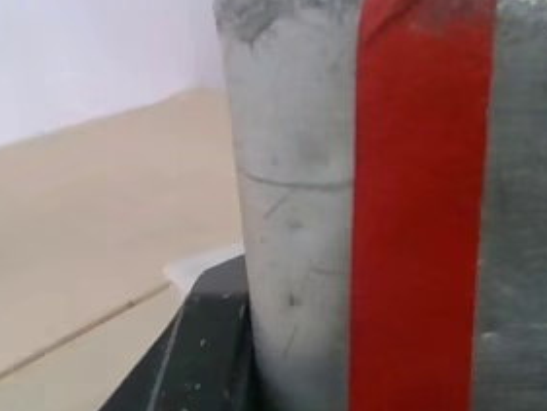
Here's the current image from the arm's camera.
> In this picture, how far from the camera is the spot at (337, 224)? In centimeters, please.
6.0 cm.
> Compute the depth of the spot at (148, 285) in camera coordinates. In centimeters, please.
37.8 cm.
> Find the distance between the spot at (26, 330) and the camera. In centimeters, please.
34.6 cm.
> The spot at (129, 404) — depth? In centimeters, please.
6.8 cm.
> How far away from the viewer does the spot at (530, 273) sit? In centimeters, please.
5.6 cm.
